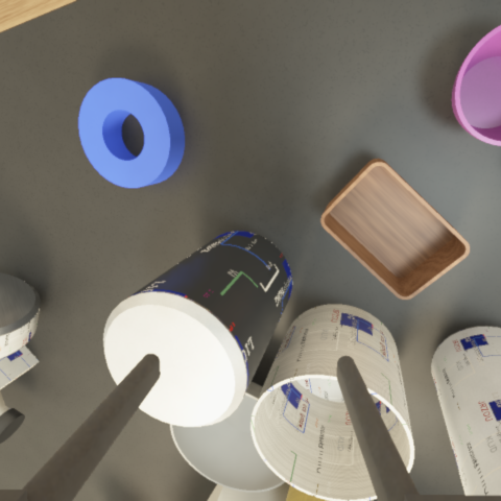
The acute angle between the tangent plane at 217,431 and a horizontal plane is 37 degrees.
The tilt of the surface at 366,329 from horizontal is 89 degrees.
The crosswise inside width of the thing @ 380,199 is 45 mm.
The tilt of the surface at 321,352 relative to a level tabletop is 89 degrees.
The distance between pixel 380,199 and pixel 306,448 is 172 mm.
